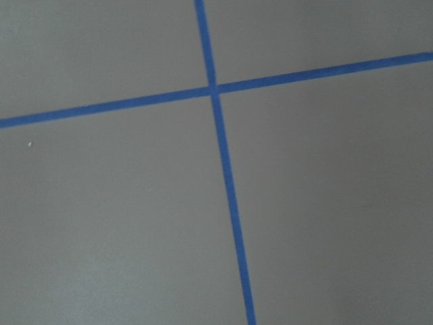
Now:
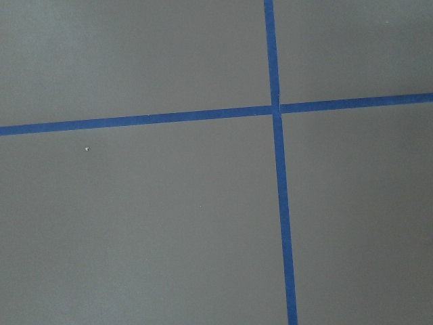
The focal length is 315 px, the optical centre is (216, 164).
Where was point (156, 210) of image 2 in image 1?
[108, 199]
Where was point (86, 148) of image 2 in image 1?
[29, 143]
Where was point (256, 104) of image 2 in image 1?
[193, 86]
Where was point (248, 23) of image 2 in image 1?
[177, 2]
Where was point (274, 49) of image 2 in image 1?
[206, 28]
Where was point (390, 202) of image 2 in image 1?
[327, 170]
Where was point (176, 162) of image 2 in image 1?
[121, 151]
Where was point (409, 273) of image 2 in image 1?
[348, 233]
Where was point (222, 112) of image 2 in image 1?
[161, 97]
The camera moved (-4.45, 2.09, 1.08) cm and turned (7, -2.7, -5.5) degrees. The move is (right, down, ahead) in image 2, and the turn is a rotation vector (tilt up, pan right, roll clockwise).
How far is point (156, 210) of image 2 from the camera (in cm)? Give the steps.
Match in image 1: (108, 199)
Lens distortion: small
Without the rotation = (108, 199) rotated by (-7, 2.7, 5.5) degrees = (118, 228)
Disparity in x = 118 - 156 = -38 px
Pixels from centre = 118 - 216 = -98 px
Depth = (focal length * move right - pixels from centre * move ahead) / disparity = (315 * (-4.45) - (-98) * 1.08) / (-38) = (-1401.75 - (-105.84)) / (-38) = -1295.91 / (-38) = 34.1 cm
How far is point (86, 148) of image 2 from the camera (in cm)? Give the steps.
Match in image 1: (29, 143)
Lens distortion: small
Without the rotation = (29, 143) rotated by (-7, 2.7, 5.5) degrees = (50, 165)
Disparity in x = 50 - 86 = -36 px
Pixels from centre = 50 - 216 = -166 px
Depth = (focal length * move right - pixels from centre * move ahead) / disparity = (315 * (-4.45) - (-166) * 1.08) / (-36) = (-1401.75 - (-179.28)) / (-36) = -1222.47 / (-36) = 34.0 cm
